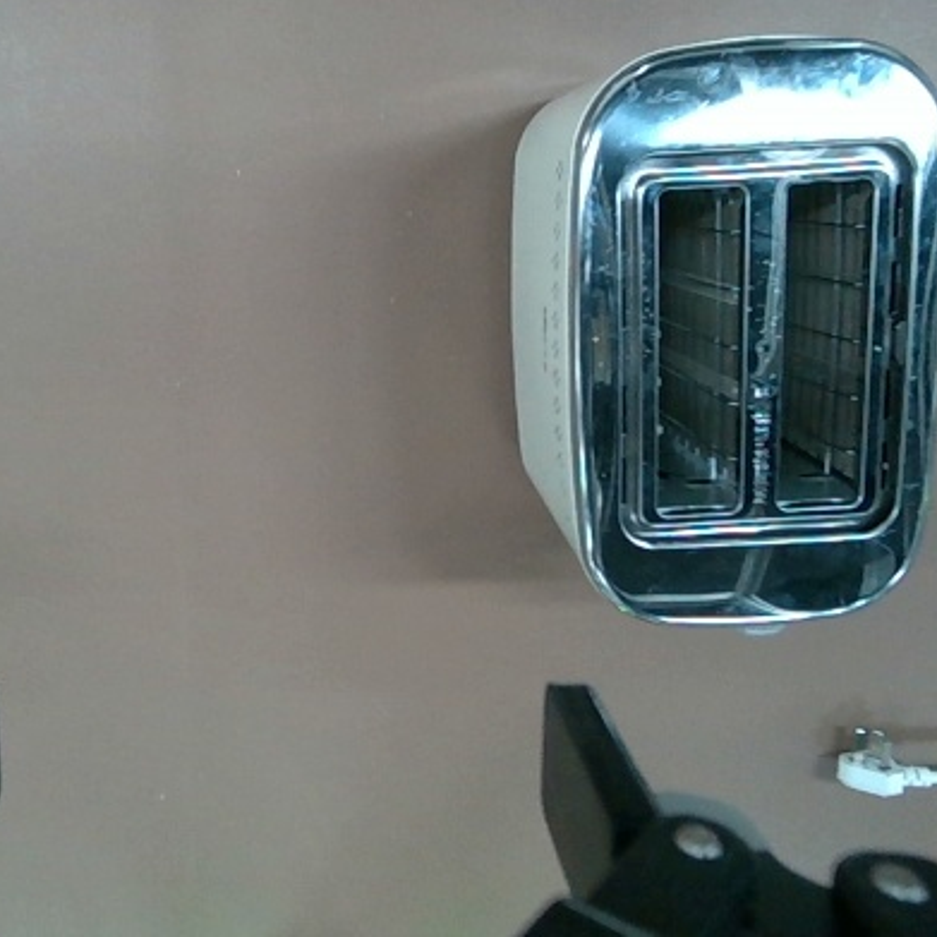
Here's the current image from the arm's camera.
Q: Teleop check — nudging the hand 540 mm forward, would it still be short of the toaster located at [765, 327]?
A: No
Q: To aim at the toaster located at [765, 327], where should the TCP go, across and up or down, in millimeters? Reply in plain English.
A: The in-plane displacement between the gripper axis and the toaster located at [765, 327] amounts to 193 mm to the right and 49 mm up.
